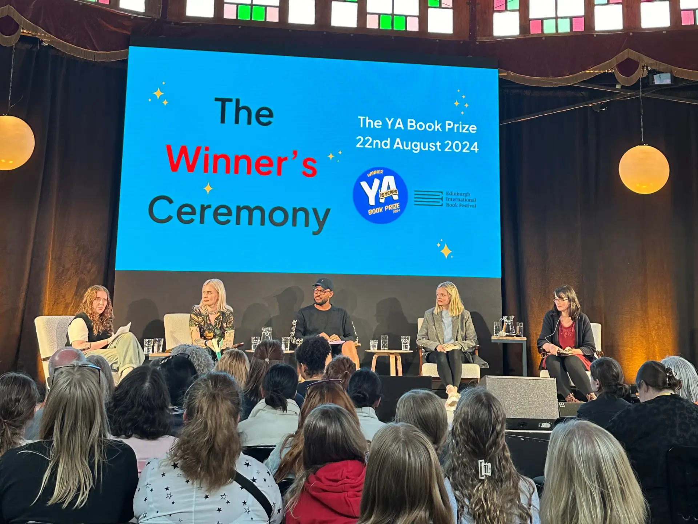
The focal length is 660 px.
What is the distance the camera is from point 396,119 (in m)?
6.53

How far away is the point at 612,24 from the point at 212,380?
6.31m

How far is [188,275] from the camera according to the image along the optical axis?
6.14 metres

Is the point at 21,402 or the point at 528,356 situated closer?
the point at 21,402

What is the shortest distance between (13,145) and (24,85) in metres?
1.04

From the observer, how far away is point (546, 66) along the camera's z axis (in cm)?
663

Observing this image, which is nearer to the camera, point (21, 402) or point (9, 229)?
point (21, 402)

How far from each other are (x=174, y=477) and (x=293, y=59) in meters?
5.35

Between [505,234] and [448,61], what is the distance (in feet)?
6.16

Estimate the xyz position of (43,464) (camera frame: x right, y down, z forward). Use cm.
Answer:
(-79, 52, 171)

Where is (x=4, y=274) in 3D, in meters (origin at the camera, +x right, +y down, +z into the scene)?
(-3.14, 0.11, 6.04)

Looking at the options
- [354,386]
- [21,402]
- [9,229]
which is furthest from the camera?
[9,229]

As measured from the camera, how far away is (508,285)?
22.7 feet

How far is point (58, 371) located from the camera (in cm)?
191

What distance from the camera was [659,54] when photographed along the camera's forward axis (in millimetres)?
6391

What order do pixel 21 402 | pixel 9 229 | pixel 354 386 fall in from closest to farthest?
pixel 21 402 < pixel 354 386 < pixel 9 229

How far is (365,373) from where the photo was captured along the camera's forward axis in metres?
2.89

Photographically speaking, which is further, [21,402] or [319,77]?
[319,77]

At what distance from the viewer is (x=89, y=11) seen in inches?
240

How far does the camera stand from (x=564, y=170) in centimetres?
704

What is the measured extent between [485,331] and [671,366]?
10.7 feet

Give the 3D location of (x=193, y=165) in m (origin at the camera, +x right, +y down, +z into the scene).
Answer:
(-1.46, -0.90, 6.21)

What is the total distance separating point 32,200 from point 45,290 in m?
0.84
